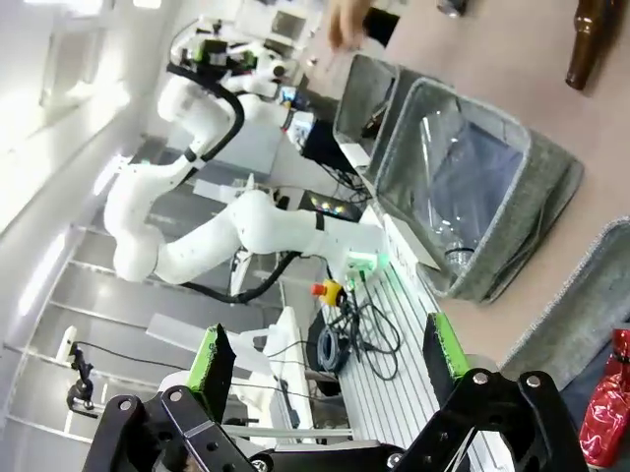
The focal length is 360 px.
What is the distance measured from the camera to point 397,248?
1.783 ft

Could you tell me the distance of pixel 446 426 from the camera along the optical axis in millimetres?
82

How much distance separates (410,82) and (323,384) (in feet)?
2.928

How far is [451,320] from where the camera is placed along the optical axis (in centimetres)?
48.9

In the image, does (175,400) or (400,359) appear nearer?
(175,400)

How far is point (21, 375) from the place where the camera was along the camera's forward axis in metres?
2.330

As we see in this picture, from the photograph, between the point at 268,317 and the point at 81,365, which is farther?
the point at 268,317

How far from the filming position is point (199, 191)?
3.035 m

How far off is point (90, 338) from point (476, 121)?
3.746m

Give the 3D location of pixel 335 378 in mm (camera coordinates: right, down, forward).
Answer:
(61, 420, 1058)

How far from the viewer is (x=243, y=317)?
3898mm

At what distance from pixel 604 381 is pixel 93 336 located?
385.9cm

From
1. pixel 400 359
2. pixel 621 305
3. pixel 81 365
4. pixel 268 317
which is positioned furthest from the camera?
pixel 268 317

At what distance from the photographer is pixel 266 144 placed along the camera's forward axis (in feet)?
20.618

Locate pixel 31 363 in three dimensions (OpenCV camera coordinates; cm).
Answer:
(-267.6, 113.3, 245.4)

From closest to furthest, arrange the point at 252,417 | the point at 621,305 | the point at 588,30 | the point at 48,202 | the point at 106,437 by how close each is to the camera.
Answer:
1. the point at 106,437
2. the point at 621,305
3. the point at 588,30
4. the point at 252,417
5. the point at 48,202

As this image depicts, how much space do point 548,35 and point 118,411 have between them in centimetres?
60.3

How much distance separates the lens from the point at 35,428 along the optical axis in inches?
82.85

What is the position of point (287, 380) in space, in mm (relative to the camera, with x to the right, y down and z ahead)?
(-91, 453, 1123)

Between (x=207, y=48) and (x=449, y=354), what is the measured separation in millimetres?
705

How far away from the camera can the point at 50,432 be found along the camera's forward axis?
216.4 cm

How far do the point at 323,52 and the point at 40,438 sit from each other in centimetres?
374.0
